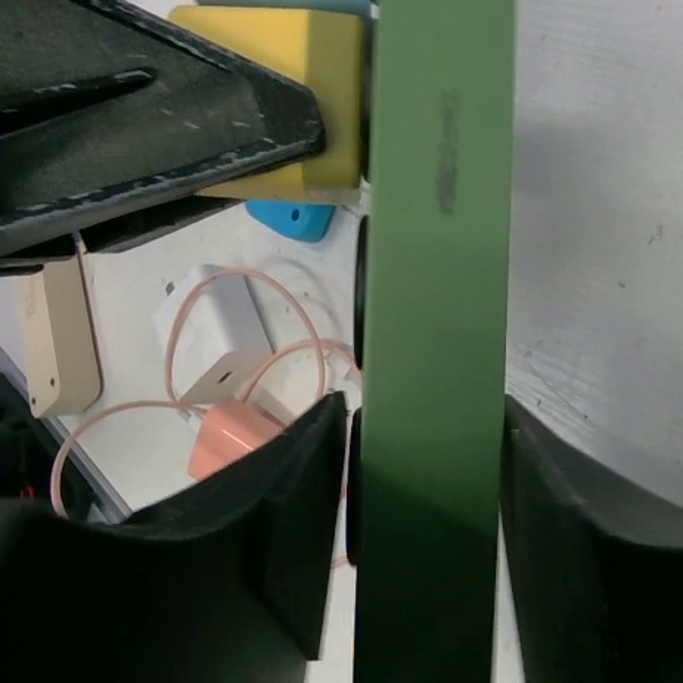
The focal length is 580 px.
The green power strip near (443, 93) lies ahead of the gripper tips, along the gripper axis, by 1.1 inches.
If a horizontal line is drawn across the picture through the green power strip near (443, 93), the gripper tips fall below it.
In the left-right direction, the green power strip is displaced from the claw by 0.2 inches right.
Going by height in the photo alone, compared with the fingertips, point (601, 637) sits lower.
